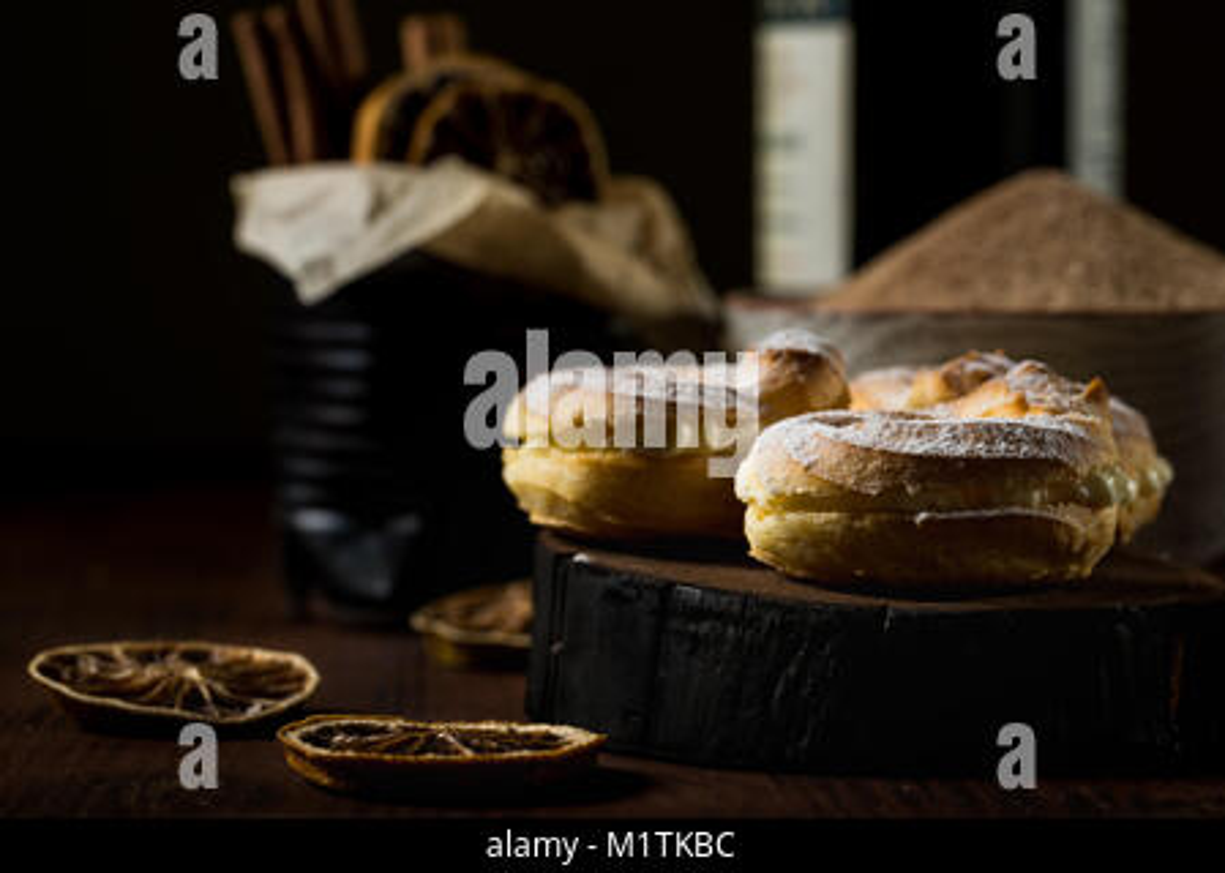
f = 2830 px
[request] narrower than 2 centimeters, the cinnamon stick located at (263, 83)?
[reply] yes
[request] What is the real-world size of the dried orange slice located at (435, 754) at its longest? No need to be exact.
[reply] My estimate is 0.06 meters.
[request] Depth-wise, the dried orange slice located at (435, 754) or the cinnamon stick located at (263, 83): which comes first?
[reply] That would be the dried orange slice.
